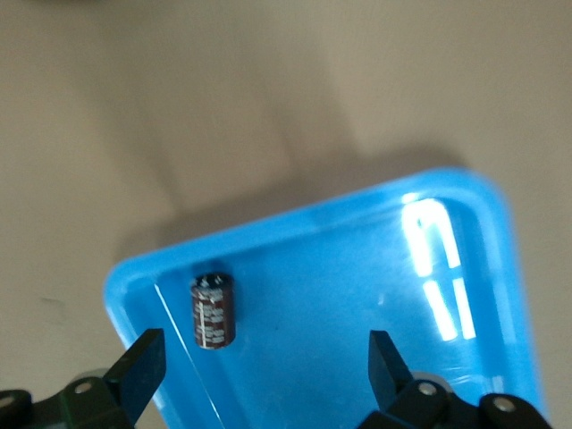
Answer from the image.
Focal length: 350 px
open gripper how much for the dark brown electrolytic capacitor, in inches? Number only.
1.0
Work out how long the dark brown electrolytic capacitor is. [inches] Number only.
1.9
